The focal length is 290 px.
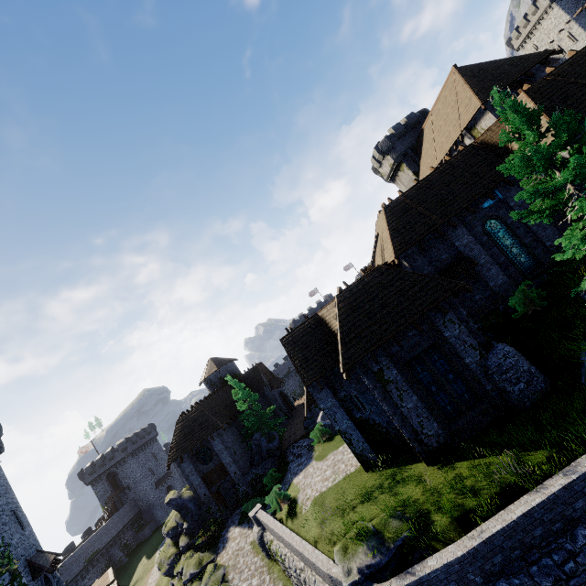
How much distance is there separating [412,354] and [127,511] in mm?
66030

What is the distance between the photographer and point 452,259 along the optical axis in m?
17.4

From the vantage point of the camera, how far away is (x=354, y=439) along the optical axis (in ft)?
55.4

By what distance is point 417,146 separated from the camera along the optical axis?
38906 mm

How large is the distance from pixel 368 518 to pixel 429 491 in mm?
3151

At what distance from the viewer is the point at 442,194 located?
18.2m

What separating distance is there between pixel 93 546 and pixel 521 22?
124 m

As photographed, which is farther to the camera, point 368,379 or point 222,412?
point 222,412

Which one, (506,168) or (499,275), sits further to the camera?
(499,275)

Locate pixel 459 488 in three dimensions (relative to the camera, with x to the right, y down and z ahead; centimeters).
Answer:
(655, 770, 1155)

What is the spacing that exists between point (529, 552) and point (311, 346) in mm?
12074

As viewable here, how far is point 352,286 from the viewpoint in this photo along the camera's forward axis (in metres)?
16.4

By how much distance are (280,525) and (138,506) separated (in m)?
55.7

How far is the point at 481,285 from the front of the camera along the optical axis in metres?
17.1

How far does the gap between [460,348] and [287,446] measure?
909 inches

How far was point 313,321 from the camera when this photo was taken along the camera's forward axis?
19234 millimetres

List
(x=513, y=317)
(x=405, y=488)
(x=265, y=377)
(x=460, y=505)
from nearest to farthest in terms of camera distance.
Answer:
(x=460, y=505) < (x=405, y=488) < (x=513, y=317) < (x=265, y=377)

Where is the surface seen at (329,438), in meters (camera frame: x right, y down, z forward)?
(3.14, 12.58, 25.41)

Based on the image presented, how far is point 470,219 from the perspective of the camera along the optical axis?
17469 millimetres

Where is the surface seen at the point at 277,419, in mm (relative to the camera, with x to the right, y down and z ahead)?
(-1690, 14188, 32781)

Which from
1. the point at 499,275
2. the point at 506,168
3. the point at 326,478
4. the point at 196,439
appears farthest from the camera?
the point at 196,439

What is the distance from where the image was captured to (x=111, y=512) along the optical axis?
175 feet

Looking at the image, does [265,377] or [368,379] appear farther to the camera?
[265,377]
